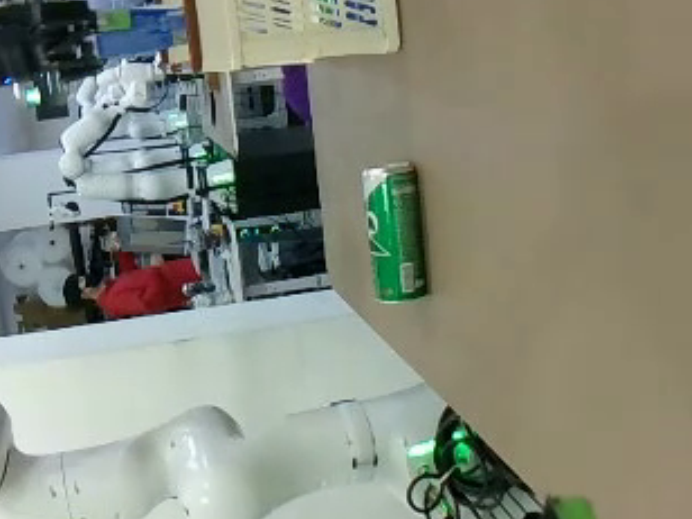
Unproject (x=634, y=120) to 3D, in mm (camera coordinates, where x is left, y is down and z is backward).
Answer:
(-155, -74, -416)

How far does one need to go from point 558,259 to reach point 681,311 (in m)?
0.133

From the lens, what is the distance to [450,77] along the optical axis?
0.647 metres

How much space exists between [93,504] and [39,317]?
377.7 cm

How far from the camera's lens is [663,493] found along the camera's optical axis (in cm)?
42.4

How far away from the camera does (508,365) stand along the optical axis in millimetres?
617

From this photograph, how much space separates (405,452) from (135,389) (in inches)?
36.96

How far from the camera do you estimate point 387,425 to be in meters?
1.010

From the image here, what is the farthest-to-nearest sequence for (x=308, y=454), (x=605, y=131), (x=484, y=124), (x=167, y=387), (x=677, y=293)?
(x=167, y=387)
(x=308, y=454)
(x=484, y=124)
(x=605, y=131)
(x=677, y=293)

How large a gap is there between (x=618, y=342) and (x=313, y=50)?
411 millimetres

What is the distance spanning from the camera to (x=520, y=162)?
55.3cm

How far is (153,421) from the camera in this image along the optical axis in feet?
5.834

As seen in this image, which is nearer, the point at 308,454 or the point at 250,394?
the point at 308,454

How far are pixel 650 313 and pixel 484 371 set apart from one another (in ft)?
0.846

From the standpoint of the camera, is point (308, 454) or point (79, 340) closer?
point (308, 454)

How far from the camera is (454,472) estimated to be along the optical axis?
3.142 feet

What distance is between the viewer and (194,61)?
0.711 meters

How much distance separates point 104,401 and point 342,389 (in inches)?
21.49

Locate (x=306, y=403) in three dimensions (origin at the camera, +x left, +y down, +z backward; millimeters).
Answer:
(88, 331, -1863)

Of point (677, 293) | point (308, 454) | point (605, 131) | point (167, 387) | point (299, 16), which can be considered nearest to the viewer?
point (677, 293)

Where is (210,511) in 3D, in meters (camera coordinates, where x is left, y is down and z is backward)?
(0.160, 0.301, -0.936)

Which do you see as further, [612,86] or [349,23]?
[349,23]

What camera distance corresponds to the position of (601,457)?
49.4 centimetres
